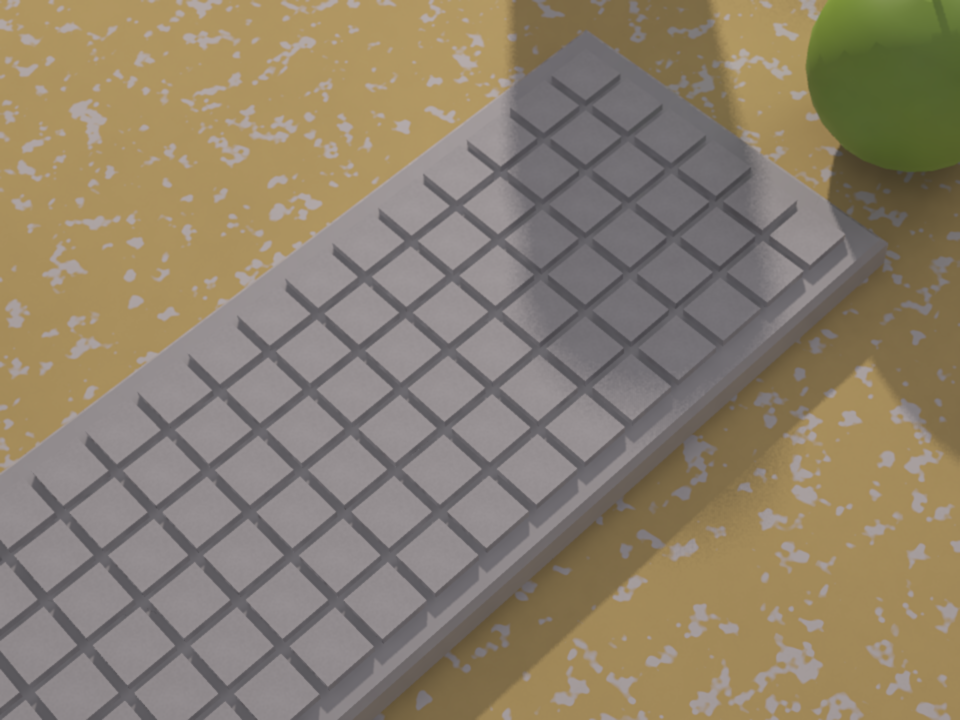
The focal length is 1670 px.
1. How far does the keyboard at <410, 410> lie from the point of view of this shot? Report lengths in metres. Number only.
0.483
2. How far back from the lens is the point at <180, 457>? Report lengths in metres. Number only.
0.480
3. The point at <418, 676> vs the point at <759, 114>, which is nearer the lens?
point at <418, 676>
4. Can you tell how far the point at <858, 277> is from the camera? Report lengths in metres. Number only.
0.509
5. Taking depth into account, what's the distance between the keyboard at <410, 410> and the point at <132, 606>? Report lengths in metres. Number only.
0.095
